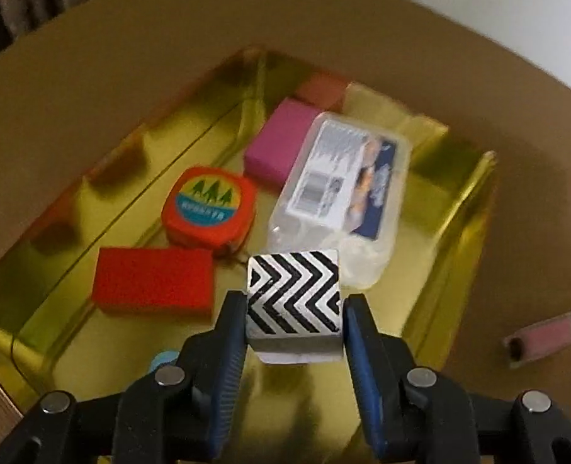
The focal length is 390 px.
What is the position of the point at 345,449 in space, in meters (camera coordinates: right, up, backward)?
(0.027, -0.104, -0.162)

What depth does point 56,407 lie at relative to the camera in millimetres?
67

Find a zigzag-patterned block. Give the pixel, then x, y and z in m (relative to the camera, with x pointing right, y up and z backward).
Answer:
[293, 293], at (0.002, -0.019, -0.119)

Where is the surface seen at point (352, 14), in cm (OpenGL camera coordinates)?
(7.0, 23.0, -35.9)

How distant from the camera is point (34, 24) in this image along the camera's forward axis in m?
0.548

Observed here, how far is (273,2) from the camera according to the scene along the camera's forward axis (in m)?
0.360

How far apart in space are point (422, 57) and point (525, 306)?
0.815 feet

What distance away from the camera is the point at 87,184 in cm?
19.7

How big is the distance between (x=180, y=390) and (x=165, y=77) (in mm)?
271

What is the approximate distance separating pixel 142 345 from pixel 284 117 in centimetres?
16.1

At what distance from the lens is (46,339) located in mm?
174

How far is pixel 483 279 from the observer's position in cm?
21.4

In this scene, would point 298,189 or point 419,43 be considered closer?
point 298,189

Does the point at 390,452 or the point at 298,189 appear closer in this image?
the point at 390,452

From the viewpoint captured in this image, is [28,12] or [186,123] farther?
[28,12]

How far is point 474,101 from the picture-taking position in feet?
0.988

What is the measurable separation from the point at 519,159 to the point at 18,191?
0.378 m

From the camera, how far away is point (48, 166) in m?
0.231
